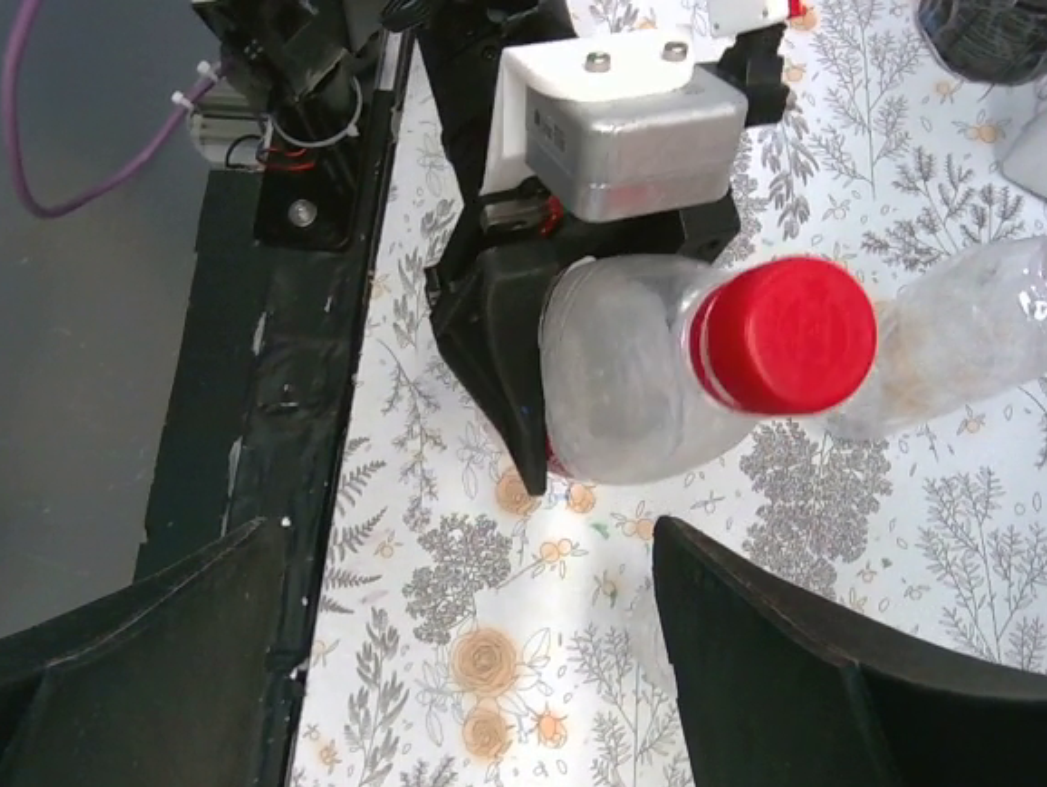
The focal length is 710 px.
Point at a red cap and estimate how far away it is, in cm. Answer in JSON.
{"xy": [785, 336], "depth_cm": 13.5}
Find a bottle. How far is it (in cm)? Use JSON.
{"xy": [667, 352], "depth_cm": 16.8}
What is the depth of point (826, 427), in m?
0.441
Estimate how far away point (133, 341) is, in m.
0.494
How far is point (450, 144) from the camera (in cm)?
26.2
